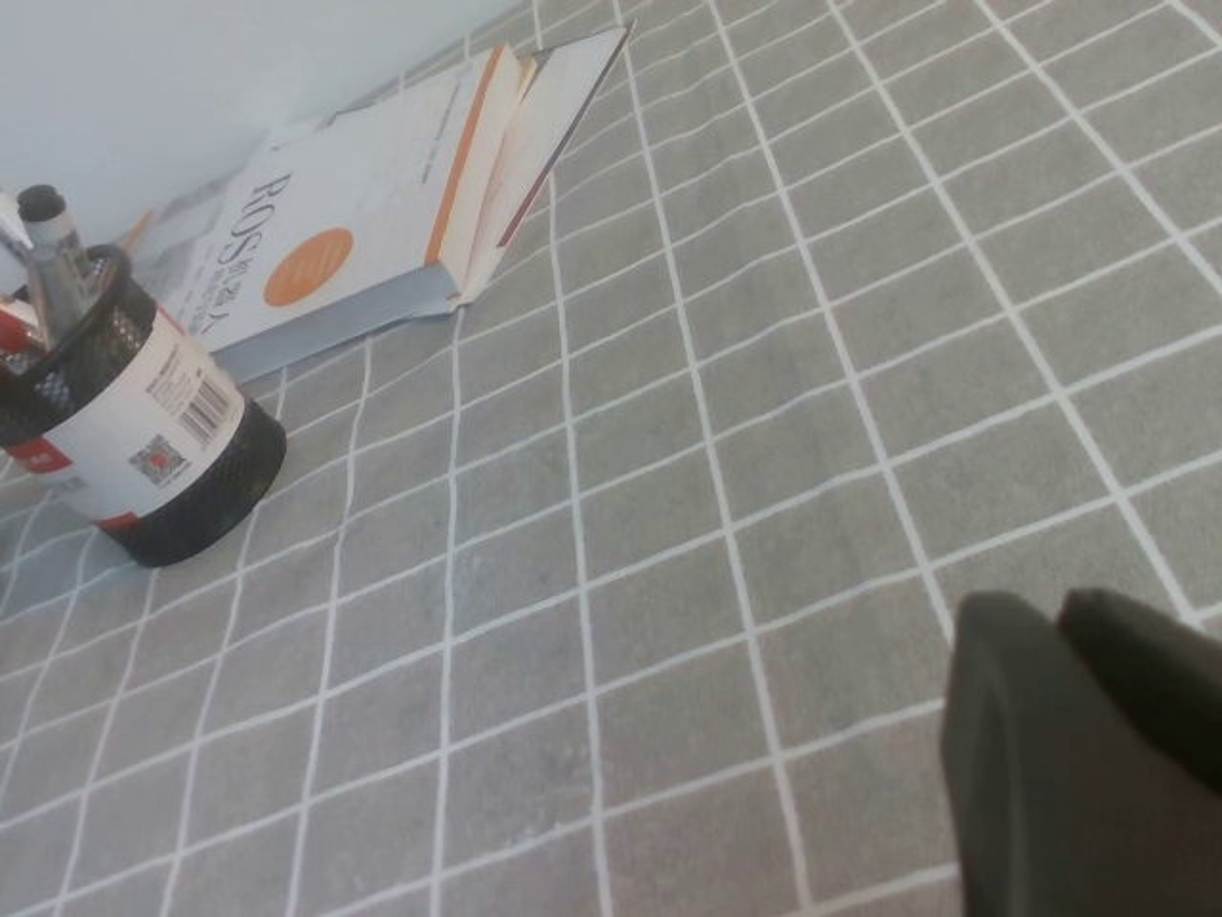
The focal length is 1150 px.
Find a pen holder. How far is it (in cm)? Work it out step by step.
Position in the image: (128, 421)
Endpoints: (56, 343), (249, 511)
Size in pixels = √((249 - 56)² + (511 - 343)²) = 256 px
Real size ≈ 9.7 cm
Depth = focal length · real size / size in pixels = 1150 · 9.7 / 256 = 43.6 cm
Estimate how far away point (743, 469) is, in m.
0.34
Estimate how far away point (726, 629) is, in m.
0.31
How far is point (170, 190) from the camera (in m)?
0.77
